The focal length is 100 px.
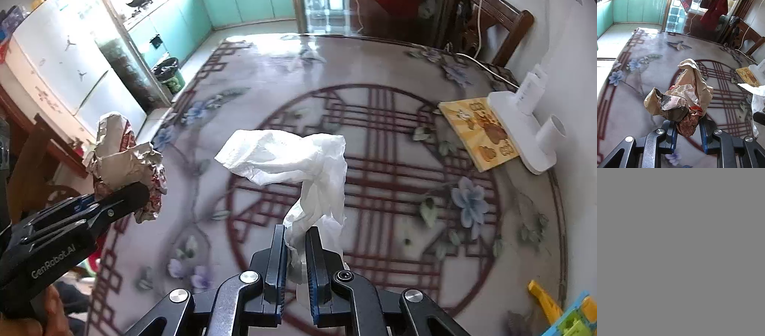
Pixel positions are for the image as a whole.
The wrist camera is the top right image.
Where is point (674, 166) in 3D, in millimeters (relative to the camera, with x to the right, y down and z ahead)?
(-21, 213, 206)

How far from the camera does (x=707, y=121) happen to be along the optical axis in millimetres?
95

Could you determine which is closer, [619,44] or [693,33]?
[693,33]

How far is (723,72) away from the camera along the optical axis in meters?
0.467

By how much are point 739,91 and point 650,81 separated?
38.1cm

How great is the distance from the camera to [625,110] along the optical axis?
0.266 meters

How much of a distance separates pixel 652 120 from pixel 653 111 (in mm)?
204

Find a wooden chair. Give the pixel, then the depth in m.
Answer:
[749, 38], 0.693 m

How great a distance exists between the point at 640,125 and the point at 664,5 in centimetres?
242.6

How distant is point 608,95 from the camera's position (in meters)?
0.275

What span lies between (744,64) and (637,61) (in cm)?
62.0

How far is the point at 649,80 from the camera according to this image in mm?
345

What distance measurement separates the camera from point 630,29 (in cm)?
189.1

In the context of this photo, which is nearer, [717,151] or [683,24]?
[717,151]

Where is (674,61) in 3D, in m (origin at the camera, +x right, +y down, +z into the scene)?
(-0.029, -0.092, 0.426)

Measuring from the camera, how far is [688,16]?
3.017 feet

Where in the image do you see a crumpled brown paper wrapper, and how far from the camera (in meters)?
[681,94], 0.093 meters

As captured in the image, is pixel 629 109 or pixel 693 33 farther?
pixel 693 33

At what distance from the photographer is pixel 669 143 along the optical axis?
7.1 centimetres

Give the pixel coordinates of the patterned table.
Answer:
(634, 89)
